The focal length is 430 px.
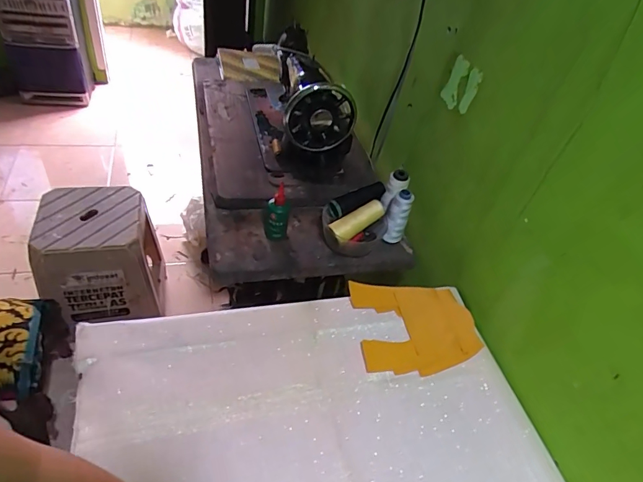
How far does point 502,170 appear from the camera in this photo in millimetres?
689

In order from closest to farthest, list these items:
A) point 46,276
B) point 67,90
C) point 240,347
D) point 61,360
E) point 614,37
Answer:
point 614,37 → point 240,347 → point 46,276 → point 61,360 → point 67,90

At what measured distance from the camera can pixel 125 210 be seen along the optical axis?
4.207ft

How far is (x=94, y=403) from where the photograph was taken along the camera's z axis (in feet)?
1.809

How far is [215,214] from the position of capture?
845 mm

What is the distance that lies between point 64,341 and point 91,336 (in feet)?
3.060

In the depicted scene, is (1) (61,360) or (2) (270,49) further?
(1) (61,360)

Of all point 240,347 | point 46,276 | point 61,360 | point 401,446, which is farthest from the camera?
point 61,360

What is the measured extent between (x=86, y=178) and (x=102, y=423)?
201.4cm

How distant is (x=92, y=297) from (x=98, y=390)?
30.96 inches

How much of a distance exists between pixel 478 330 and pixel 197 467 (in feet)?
1.582

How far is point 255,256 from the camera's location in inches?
30.26

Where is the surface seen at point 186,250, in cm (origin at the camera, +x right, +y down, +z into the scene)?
(-56.8, 4.0, 182.0)

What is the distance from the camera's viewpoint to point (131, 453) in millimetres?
520

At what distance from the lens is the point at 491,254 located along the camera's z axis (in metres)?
0.720

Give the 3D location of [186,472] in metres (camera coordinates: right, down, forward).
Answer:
(-0.160, 0.276, 0.515)

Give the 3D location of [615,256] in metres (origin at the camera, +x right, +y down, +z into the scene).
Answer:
(0.339, 0.017, 0.498)

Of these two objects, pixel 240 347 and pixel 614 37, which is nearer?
pixel 614 37

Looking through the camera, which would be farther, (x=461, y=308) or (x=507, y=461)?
(x=461, y=308)

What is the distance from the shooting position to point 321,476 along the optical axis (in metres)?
0.529

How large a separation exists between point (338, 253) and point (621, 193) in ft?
1.457

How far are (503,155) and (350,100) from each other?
1.003 feet

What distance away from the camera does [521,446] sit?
0.601 meters
